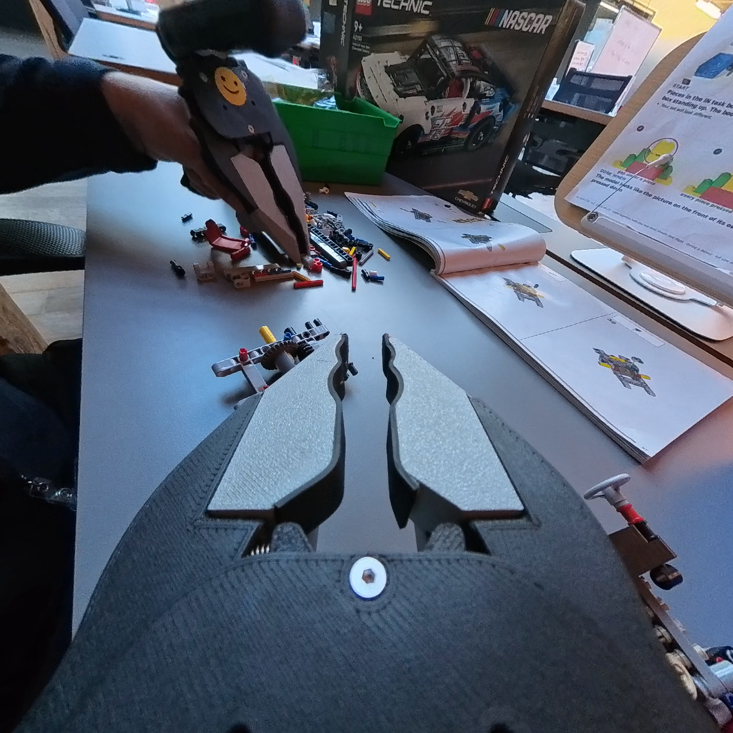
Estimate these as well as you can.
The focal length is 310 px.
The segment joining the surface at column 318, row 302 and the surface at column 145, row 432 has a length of 0.18 m.
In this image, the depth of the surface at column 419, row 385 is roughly 0.10 m.
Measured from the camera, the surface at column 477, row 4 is 0.44 m away.
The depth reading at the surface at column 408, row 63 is 0.54 m.
